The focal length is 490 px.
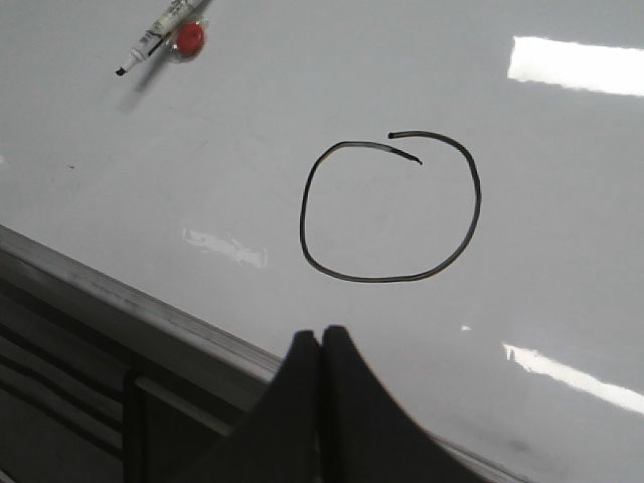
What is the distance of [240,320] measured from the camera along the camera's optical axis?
14.02 inches

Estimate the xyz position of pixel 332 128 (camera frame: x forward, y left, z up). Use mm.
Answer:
(372, -5, 78)

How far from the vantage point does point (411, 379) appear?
30.8 cm

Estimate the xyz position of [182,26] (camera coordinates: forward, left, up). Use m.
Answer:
(0.438, 0.126, 0.180)

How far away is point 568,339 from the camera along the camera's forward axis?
286 mm

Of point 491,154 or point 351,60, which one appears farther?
point 351,60

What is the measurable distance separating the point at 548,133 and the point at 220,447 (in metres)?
0.311

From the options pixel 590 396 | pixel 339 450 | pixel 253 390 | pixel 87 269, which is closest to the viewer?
pixel 339 450

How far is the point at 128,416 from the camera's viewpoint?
0.489 metres

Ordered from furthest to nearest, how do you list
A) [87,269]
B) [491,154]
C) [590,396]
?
[87,269]
[491,154]
[590,396]

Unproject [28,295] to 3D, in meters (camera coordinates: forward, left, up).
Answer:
(0.529, 0.316, -0.068)

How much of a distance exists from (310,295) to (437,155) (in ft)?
0.429

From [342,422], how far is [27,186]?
1.569ft

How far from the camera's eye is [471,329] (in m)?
0.304

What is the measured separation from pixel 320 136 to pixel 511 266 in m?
0.166

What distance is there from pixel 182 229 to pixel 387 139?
6.90 inches

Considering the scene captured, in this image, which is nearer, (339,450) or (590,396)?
(339,450)

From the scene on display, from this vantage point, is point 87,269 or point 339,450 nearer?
point 339,450

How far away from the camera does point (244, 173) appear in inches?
15.24

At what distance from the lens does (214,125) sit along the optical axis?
0.408 metres

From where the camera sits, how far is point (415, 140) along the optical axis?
1.143ft

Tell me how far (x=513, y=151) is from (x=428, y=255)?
88 millimetres

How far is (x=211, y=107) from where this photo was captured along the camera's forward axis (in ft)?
1.359
